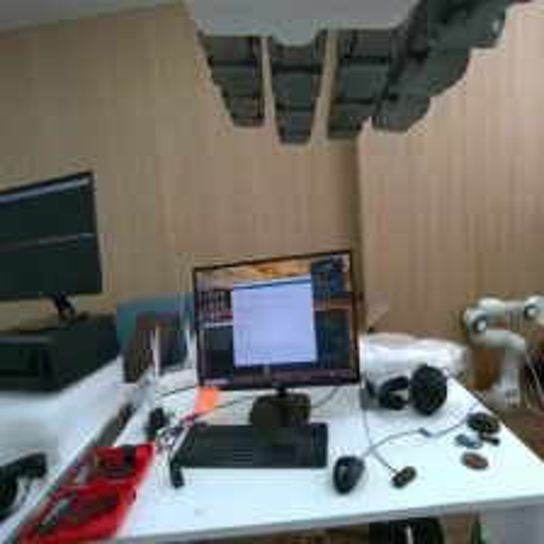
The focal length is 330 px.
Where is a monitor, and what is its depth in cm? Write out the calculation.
Position in the image: (275, 319)
Edges: (198, 335), (355, 321)
Size in the image = √((355 - 198)² + (335 - 321)²) = 158 px
Physical size ≈ 51.7 cm
Depth = focal length × physical size / size in the image = 330 × 51.7 / 158 = 108.0 cm
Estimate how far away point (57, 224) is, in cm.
116.6
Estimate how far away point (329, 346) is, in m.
1.045
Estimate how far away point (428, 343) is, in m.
1.176
